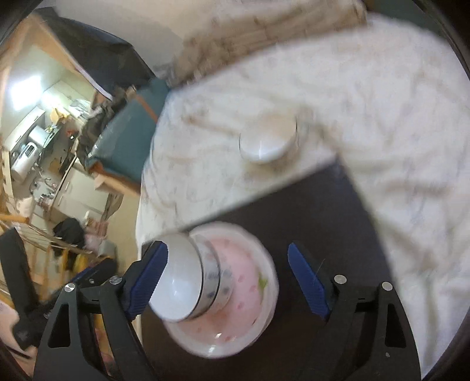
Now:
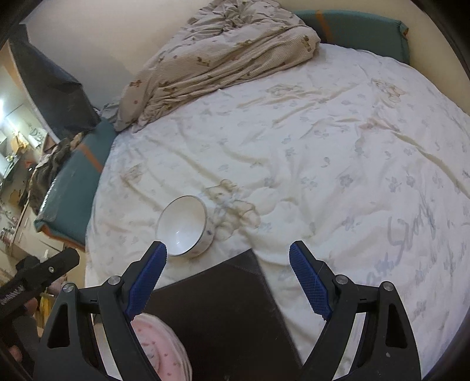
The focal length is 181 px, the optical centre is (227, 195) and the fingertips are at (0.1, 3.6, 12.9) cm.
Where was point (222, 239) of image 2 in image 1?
[307, 150]
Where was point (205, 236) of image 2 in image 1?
[294, 143]
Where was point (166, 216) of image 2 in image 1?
[249, 133]
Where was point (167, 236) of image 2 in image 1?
[252, 149]
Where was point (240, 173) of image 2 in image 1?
[317, 99]
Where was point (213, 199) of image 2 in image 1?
[294, 118]
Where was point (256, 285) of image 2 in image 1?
[345, 191]
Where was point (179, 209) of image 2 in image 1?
[262, 125]
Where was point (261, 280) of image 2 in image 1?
[349, 185]
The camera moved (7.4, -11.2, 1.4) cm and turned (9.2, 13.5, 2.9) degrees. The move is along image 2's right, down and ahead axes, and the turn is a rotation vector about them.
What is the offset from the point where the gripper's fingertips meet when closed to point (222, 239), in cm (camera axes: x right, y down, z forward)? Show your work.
In image 1: (307, 150)
Lens distortion: too large to triangulate
Depth by eye ~ 31.0 cm
Right of the camera ~ -0.9 cm
Down from the camera ~ 7.8 cm
Offset = (right, down, depth) - fingertips = (-0.9, 7.8, 31.0) - (0.1, 3.6, 12.9) = (-1.0, 4.2, 18.1) cm
If I closed now, would that point be between the fingertips? no
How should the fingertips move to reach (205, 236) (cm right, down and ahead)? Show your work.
In image 1: (294, 143)
Lens distortion: too large to triangulate
Depth by eye ~ 28.1 cm
Right of the camera ~ -3.5 cm
Down from the camera ~ 6.5 cm
Offset = (right, down, depth) - fingertips = (-3.5, 6.5, 28.1) - (0.1, 3.6, 12.9) = (-3.6, 2.9, 15.2) cm
If I closed now, would that point be between the fingertips? no
